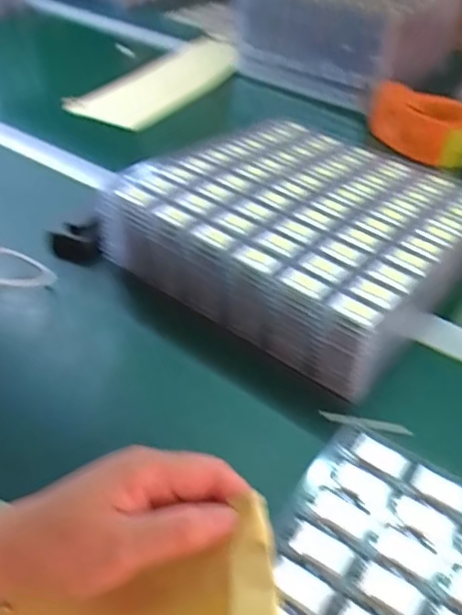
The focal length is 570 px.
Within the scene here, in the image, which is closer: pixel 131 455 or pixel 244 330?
pixel 131 455

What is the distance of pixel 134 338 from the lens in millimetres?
479

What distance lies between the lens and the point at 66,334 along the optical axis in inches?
18.65

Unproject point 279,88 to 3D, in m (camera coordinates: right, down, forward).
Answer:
(0.079, -0.355, 0.942)

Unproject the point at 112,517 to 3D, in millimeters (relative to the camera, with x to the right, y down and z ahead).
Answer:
(-57, 100, 273)

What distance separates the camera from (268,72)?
0.926m

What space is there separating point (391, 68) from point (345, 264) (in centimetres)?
55.9

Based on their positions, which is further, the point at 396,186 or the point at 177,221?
the point at 396,186

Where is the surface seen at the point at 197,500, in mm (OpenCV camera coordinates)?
(-17, 97, 287)

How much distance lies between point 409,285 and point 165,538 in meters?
0.249

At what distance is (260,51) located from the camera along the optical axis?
97.3 cm

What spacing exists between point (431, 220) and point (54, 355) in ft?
1.089

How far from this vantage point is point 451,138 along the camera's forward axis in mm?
740

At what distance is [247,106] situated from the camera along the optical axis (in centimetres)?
94.5

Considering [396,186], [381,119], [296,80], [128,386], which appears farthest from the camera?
[296,80]

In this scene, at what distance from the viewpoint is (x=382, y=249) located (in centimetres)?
44.9

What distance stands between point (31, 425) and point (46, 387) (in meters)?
0.031

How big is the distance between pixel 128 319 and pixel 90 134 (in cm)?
47.4

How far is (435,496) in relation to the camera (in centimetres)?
35.4

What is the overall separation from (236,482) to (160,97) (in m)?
0.845

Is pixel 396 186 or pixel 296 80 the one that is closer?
pixel 396 186

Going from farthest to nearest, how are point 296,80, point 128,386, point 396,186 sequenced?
point 296,80 → point 396,186 → point 128,386

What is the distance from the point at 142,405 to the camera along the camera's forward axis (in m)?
0.453
